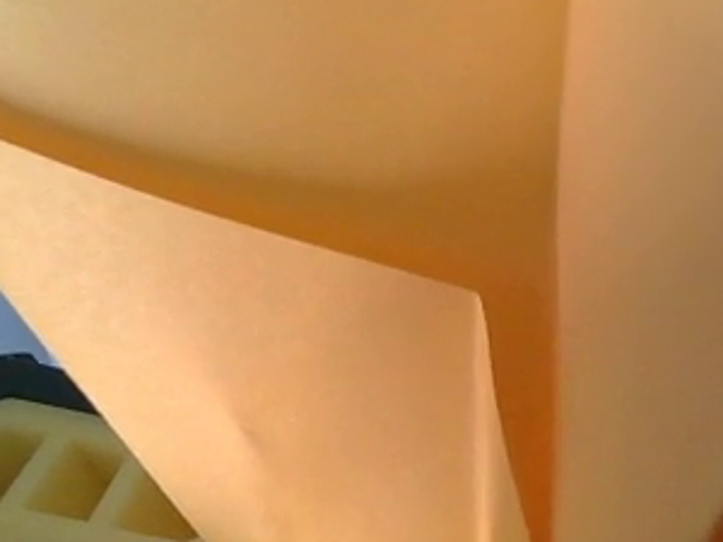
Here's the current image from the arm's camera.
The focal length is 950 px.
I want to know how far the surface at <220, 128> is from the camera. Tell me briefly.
From where the picture was taken, the surface at <220, 128> is about 8.2 centimetres away.
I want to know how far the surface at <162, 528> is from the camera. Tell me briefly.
From where the picture was taken, the surface at <162, 528> is about 11.7 centimetres away.
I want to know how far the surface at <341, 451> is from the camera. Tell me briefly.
From where the picture was taken, the surface at <341, 451> is about 9.1 centimetres away.
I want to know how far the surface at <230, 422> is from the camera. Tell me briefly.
From where the picture was taken, the surface at <230, 422> is about 9.4 centimetres away.
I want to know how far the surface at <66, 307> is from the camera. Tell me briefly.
From where the picture was taken, the surface at <66, 307> is about 9.3 centimetres away.
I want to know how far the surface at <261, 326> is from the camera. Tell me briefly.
From where the picture was taken, the surface at <261, 326> is about 8.7 centimetres away.
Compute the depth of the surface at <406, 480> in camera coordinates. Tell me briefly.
The distance from the camera to the surface at <406, 480> is 9.1 centimetres.
